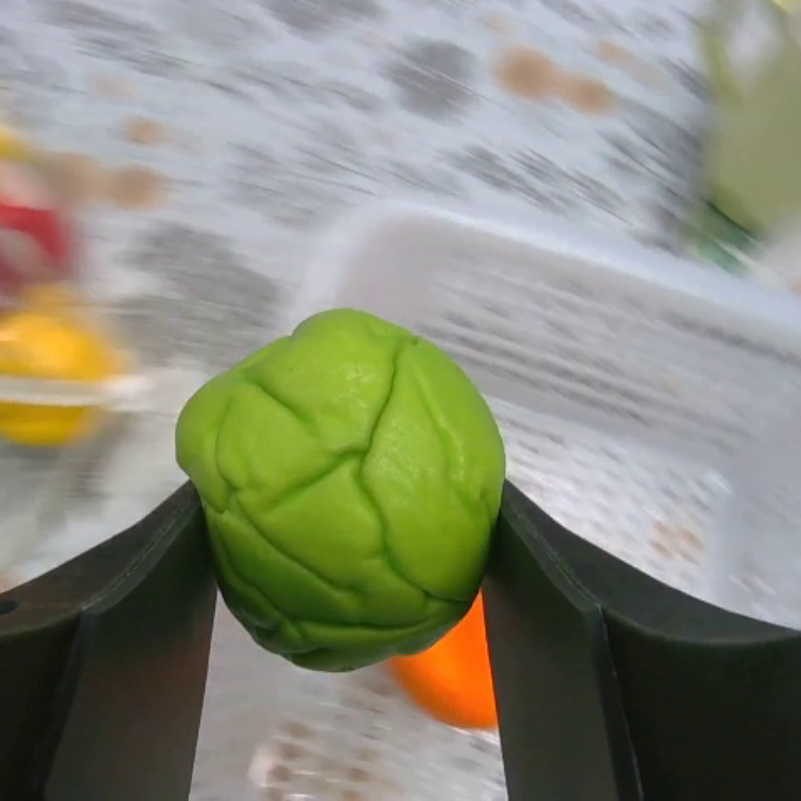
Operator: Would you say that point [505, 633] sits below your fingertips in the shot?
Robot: yes
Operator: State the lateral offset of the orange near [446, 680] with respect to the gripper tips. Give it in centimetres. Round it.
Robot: 4 cm to the right
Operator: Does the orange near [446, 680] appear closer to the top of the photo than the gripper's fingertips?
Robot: no
